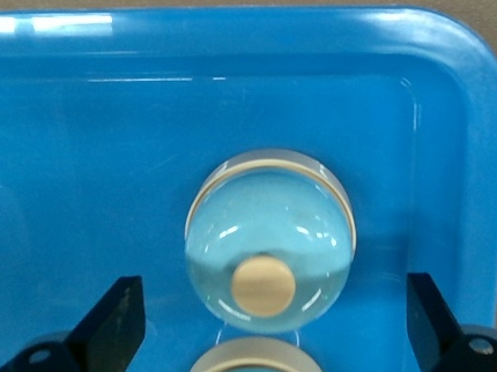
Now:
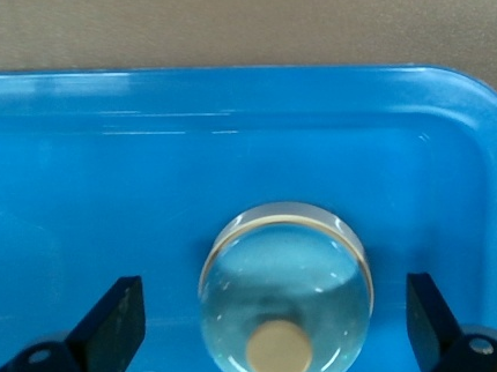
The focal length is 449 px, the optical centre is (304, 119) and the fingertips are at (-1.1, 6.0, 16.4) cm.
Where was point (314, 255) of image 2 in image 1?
[299, 198]
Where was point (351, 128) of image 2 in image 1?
[335, 76]
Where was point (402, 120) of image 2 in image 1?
[385, 65]
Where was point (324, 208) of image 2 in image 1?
[308, 155]
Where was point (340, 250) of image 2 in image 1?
[323, 193]
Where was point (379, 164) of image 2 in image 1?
[362, 112]
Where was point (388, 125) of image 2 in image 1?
[372, 70]
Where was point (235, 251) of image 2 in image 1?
[220, 194]
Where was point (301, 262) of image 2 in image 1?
[285, 204]
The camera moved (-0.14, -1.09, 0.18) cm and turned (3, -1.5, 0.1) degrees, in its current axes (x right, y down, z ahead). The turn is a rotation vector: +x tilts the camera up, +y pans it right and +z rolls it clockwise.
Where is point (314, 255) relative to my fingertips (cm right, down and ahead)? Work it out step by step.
In image 1: (299, 198)
Lens distortion: small
With the camera's turn undone = (299, 198) rotated by (-3, 1.5, -0.1) degrees = (311, 222)
Parallax in y = 222 - 255 = -33 px
Pixels from centre = 222 - 119 = 103 px
Depth = (focal length · move down - pixels from centre · move ahead) / parallax = (449 · (-1.09) - 103 · 0.18) / (-33) = (-489.41 - 18.54) / (-33) = -507.95 / (-33) = 15.4 cm
Right of the camera = (x - centre x) · depth / focal length = (314 - 304) · 15.4 / 449 = 0.3 cm
Down from the camera = (y - centre y) · depth / focal length = (255 - 119) · 15.4 / 449 = 4.7 cm
Offset = (right, down, depth) - fingertips = (0.3, 4.7, 15.4) - (-1.1, 6.0, 16.4) = (1.4, -1.3, -1.0) cm
If I closed now, would that point be between the fingertips? maybe
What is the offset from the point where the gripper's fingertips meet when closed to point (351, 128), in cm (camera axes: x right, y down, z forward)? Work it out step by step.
In image 1: (335, 76)
Lens distortion: small
With the camera's turn undone = (335, 76) rotated by (-3, 1.5, -0.1) degrees = (347, 99)
Parallax in y = 99 - 128 = -29 px
Pixels from centre = 99 - 119 = -20 px
Depth = (focal length · move down - pixels from centre · move ahead) / parallax = (449 · (-1.09) - (-20) · 0.18) / (-29) = (-489.41 - (-3.6)) / (-29) = -485.81 / (-29) = 16.8 cm
Right of the camera = (x - centre x) · depth / focal length = (351 - 304) · 16.8 / 449 = 1.8 cm
Down from the camera = (y - centre y) · depth / focal length = (128 - 119) · 16.8 / 449 = 0.3 cm
Offset = (right, down, depth) - fingertips = (1.8, 0.3, 16.8) - (-1.1, 6.0, 16.4) = (2.9, -5.7, 0.4) cm
If I closed now, would that point be between the fingertips? no
